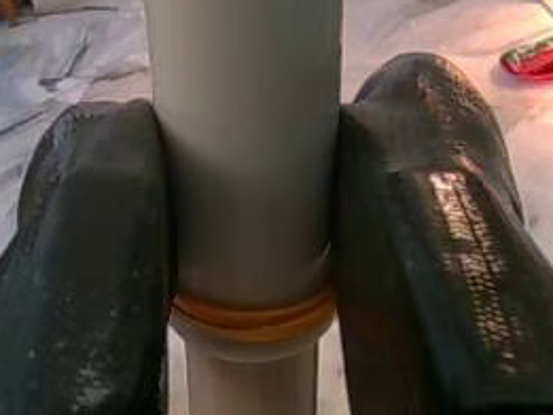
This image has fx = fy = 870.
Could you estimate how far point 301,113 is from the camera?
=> About 8.6 centimeters.
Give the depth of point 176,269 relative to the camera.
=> About 9.5 centimeters.
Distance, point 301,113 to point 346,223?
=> About 1.3 centimeters.
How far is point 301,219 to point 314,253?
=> About 0.6 centimeters.
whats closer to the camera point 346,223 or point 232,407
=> Point 346,223.
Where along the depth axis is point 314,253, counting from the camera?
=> About 9.8 centimeters.
